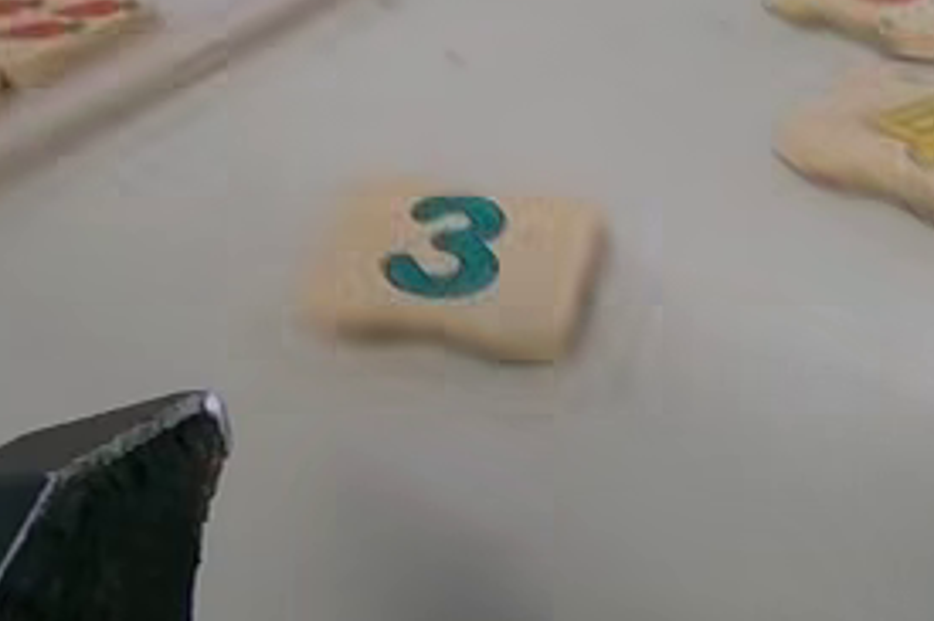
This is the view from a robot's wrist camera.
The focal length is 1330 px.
I need the width of the small tile near (473, 273). In cm, please. Just the number.
3.6
